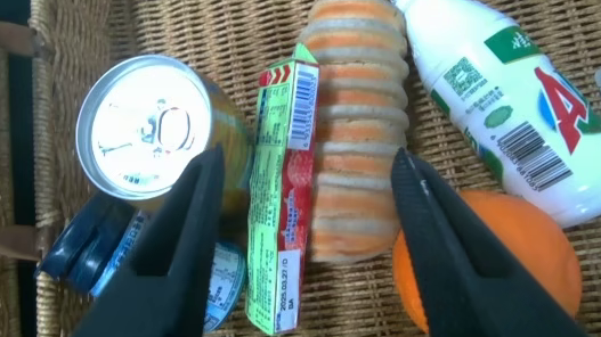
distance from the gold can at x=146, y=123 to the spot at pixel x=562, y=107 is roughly 0.178 metres
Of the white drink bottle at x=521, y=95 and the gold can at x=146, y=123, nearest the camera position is the gold can.
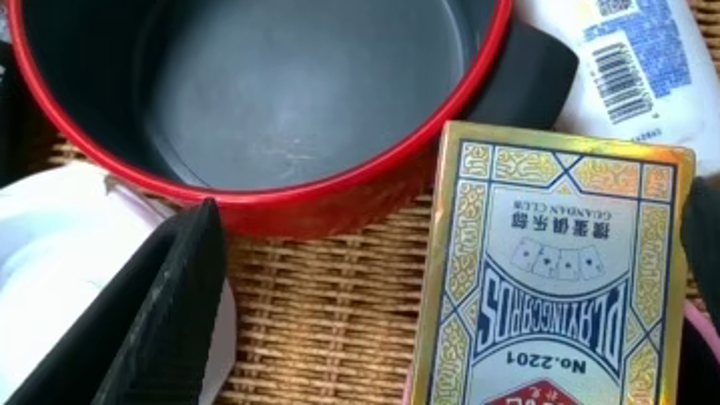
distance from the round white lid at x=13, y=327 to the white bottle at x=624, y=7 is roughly 0.227 metres
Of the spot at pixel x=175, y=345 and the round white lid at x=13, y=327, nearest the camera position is the spot at pixel x=175, y=345.
